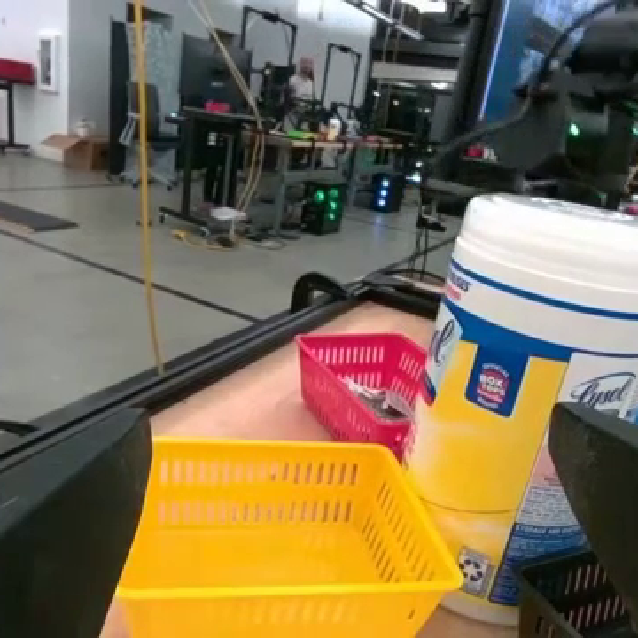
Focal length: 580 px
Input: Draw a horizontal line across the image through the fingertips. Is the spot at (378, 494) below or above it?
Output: Below.
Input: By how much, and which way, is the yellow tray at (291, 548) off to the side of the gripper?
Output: 12 millimetres left.
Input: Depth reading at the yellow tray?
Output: 333 millimetres.
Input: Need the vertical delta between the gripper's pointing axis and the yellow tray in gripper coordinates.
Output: 180 millimetres down.
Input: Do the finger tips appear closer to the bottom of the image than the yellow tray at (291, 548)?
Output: No.
